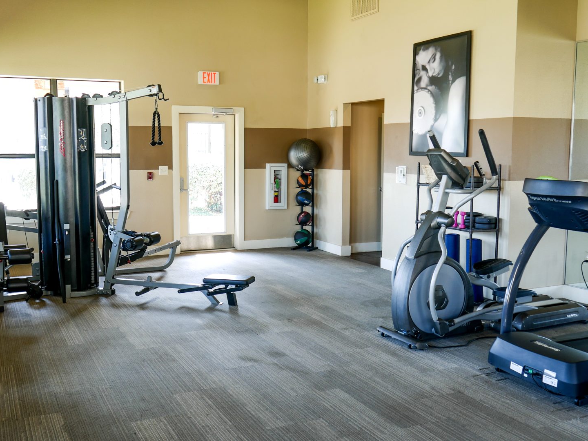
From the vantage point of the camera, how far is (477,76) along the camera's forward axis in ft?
20.5

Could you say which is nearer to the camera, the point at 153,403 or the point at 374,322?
the point at 153,403

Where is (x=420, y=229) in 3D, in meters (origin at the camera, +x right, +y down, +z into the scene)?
(0.97, 0.07, 4.58)

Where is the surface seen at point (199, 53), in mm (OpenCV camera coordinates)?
(-1373, -2437, 8612)

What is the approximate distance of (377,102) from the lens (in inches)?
342

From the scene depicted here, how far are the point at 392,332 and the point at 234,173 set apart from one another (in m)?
4.87

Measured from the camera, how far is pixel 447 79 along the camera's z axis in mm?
6548

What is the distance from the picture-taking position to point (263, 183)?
920 centimetres

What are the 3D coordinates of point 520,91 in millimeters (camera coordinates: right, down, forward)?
(2213, -1262, 5864)

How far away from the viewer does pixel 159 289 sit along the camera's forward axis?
6.48 meters

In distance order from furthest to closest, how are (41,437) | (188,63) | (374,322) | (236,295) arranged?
(188,63)
(236,295)
(374,322)
(41,437)

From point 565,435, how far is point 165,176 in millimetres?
6486

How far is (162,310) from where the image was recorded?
5657mm

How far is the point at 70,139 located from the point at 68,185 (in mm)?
466

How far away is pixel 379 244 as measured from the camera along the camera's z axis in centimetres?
917

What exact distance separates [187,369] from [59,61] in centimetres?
536

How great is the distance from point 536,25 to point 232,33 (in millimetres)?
4505

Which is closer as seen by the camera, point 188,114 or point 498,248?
point 498,248

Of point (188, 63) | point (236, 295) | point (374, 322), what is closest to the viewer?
point (374, 322)

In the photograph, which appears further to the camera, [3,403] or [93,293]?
[93,293]

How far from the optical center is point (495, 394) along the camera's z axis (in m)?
3.77

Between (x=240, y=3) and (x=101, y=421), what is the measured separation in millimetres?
7029

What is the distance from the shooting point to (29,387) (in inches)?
148
